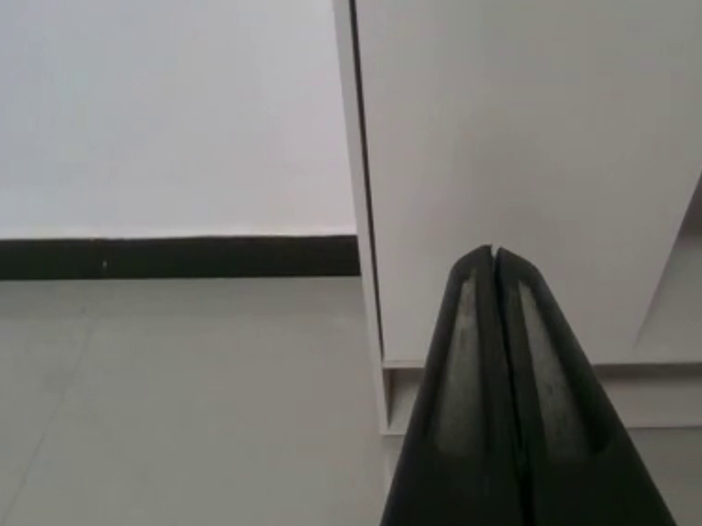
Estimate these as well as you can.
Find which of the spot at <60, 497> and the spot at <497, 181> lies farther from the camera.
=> the spot at <60, 497>
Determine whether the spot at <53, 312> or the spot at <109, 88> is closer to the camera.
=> the spot at <109, 88>
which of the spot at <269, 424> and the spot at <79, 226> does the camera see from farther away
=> the spot at <79, 226>
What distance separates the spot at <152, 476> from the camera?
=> about 646 millimetres
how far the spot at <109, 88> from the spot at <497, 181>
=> about 453 millimetres
